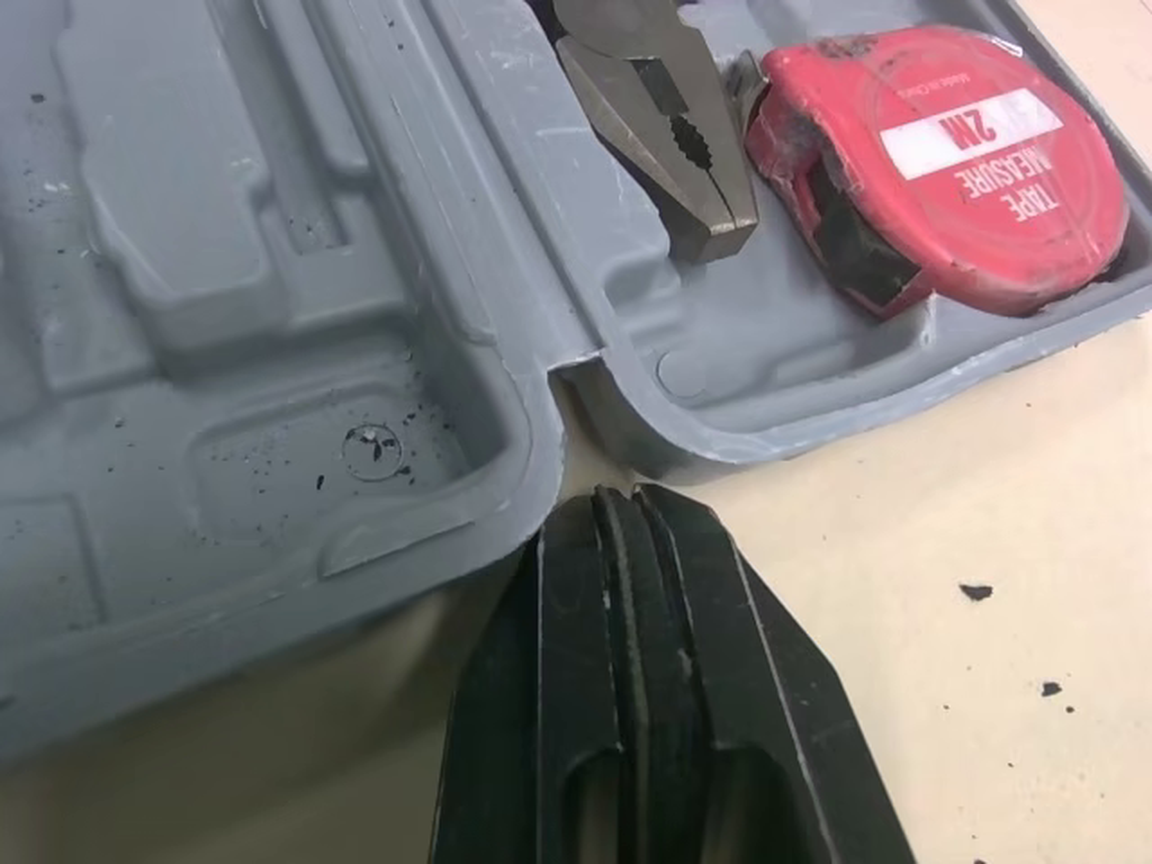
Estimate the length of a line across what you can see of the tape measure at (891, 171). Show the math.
True size ≈ 5.5 cm
Edge pixels: (762, 173), (1115, 169)
Apparent size = √((1115 - 762)² + (173 - 169)²) = 353 px
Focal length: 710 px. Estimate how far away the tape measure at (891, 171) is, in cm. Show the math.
Distance = focal length · true size / apparent size = 710 · 5.5 / 353 = 11.1 cm
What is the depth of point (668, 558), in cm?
7.6
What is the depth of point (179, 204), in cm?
8.2
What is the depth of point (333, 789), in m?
0.080
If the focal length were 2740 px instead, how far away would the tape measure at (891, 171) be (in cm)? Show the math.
Distance = focal length · true size / apparent size = 2740 · 5.5 / 353 = 42.7 cm
